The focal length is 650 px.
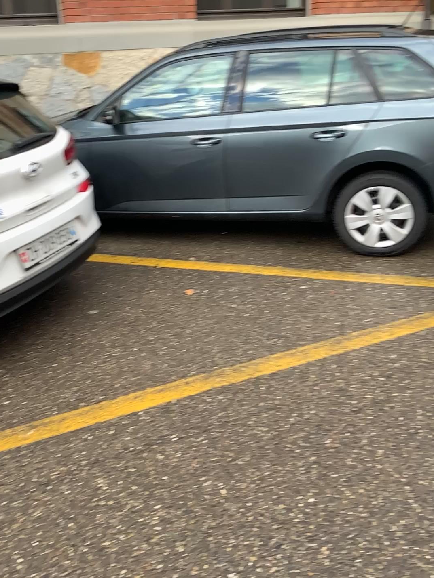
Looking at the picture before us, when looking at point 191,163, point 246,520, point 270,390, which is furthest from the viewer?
point 191,163

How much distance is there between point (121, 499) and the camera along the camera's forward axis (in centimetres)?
231

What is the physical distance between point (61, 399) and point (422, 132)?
9.19 ft

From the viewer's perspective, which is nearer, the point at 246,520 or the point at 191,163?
the point at 246,520

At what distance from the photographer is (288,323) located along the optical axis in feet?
11.7

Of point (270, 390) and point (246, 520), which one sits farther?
point (270, 390)

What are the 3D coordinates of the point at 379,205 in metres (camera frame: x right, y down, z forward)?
(1.07, -0.55, 4.29)

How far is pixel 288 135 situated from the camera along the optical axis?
14.3 feet

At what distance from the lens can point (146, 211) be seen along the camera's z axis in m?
4.82

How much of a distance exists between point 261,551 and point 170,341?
1495mm

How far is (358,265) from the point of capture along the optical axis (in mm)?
4248

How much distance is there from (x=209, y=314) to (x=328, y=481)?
150cm

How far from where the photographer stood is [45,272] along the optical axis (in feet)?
11.0

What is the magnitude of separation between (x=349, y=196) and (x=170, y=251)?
132 cm

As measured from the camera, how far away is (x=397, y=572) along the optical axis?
78.2 inches

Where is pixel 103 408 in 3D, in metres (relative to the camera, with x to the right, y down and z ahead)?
(-0.50, 0.52, 2.84)

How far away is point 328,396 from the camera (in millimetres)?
2872

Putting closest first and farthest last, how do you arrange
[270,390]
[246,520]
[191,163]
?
[246,520], [270,390], [191,163]

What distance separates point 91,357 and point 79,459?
33.5 inches

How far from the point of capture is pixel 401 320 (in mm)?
3522

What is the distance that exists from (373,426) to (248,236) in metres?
2.43

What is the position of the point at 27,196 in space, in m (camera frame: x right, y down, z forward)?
(-0.96, -0.47, 3.21)
